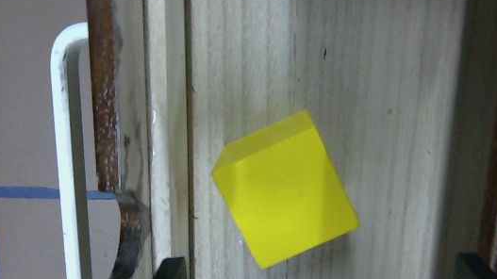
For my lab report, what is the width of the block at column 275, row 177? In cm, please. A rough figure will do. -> Roughly 5 cm
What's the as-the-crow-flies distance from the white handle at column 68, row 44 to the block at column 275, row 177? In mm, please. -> Roughly 107 mm
